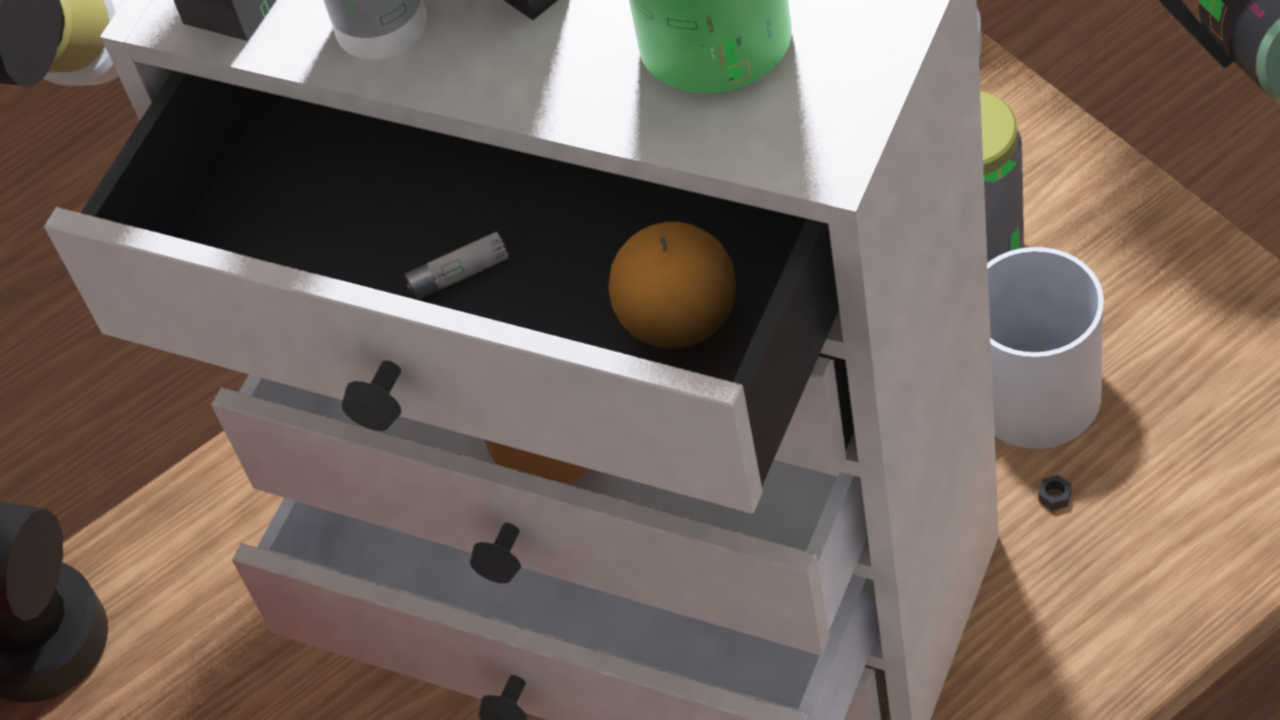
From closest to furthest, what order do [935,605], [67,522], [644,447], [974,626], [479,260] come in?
1. [644,447]
2. [479,260]
3. [935,605]
4. [974,626]
5. [67,522]

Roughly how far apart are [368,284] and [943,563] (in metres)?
0.414

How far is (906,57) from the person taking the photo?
3.671 ft

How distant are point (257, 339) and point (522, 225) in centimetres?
14.9

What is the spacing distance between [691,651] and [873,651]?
10.5 cm

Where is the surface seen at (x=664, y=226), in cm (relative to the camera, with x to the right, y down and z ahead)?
(1.1, -6.2, 114.9)

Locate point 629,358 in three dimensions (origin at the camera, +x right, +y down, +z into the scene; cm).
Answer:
(-0.5, -0.1, 106.4)

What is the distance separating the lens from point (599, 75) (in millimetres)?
1140

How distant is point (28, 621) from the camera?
5.180 feet

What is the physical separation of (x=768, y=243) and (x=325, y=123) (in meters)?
0.251

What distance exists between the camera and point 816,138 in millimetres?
1100

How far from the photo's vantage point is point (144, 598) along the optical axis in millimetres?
1655

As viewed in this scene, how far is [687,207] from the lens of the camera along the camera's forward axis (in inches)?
48.00

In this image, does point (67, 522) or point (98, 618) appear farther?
point (67, 522)

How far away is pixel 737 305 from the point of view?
1.181 metres

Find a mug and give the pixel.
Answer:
[1044, 320]

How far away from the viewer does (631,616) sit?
1.455 metres
